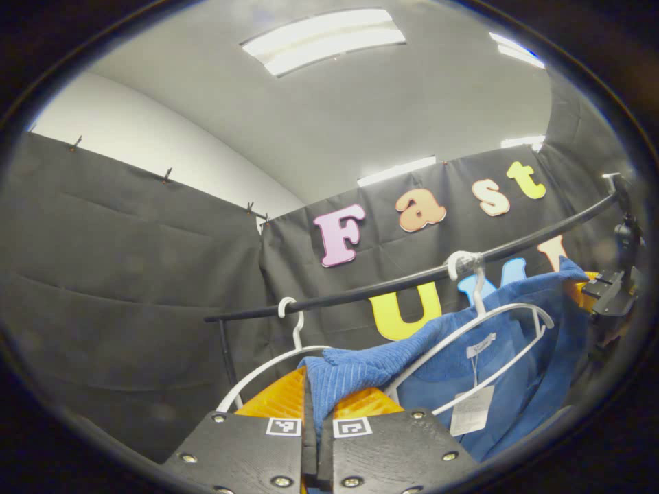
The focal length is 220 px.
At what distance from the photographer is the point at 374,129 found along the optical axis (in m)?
1.907

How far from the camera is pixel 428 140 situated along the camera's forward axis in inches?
77.70

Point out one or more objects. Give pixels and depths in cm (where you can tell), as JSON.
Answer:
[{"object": "empty white hanger", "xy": [298, 339]}, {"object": "black rail", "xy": [388, 285], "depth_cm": 27.1}, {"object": "blue corduroy jacket", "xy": [555, 372]}]

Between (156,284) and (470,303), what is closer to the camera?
(156,284)

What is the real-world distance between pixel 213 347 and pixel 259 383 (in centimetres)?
29.2

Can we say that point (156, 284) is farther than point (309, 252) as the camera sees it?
No

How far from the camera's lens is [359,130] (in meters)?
1.920

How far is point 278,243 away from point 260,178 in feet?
4.274

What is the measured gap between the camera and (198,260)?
2.860 feet

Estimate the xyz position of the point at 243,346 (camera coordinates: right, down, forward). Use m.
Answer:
(-0.384, 0.514, 0.842)

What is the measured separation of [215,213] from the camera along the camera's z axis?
3.604 ft

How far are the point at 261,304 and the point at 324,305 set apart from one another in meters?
0.862

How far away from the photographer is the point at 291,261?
1.162 meters

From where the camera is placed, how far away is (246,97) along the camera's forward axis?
4.712 feet

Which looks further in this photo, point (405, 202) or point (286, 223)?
point (286, 223)

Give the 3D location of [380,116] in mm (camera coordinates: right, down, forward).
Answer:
(512, -1429, 1728)

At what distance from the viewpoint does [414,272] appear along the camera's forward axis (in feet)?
2.982

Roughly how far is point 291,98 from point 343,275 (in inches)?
69.84
